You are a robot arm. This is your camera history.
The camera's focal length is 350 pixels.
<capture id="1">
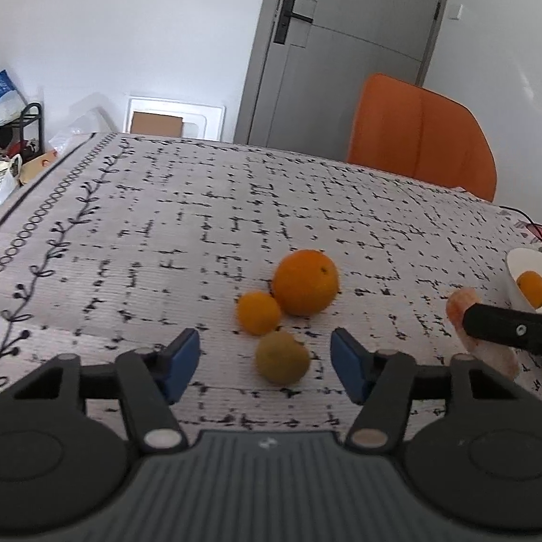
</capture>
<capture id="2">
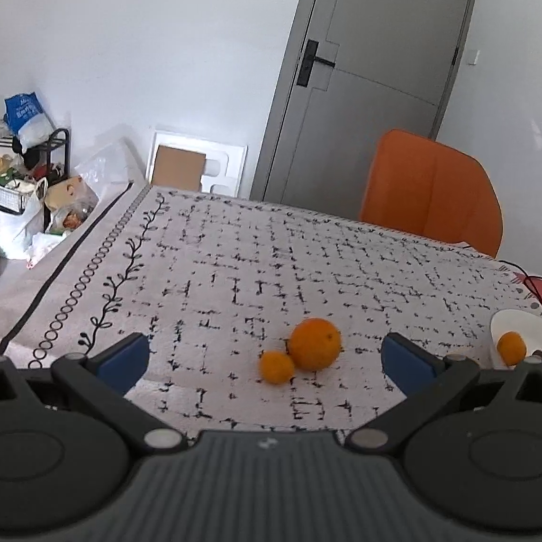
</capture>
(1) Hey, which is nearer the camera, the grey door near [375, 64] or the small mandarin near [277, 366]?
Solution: The small mandarin sits closer.
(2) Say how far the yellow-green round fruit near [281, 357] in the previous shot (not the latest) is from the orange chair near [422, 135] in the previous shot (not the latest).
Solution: 80.1 cm or so.
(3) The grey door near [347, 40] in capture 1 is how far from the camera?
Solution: I'd estimate 141.8 cm.
